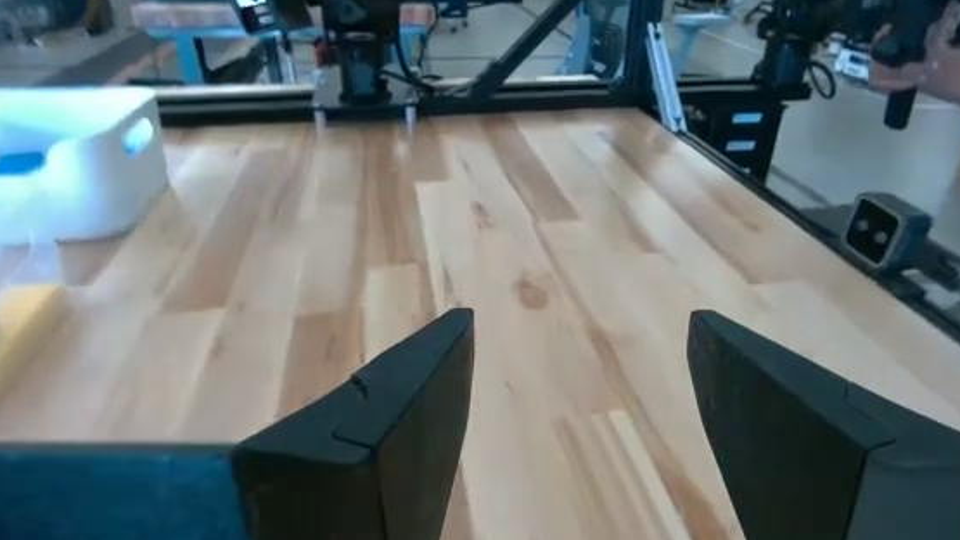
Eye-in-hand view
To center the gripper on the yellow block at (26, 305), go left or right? Left
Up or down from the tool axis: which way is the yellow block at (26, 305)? Down
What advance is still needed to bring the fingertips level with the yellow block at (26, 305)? Around 19.3 centimeters
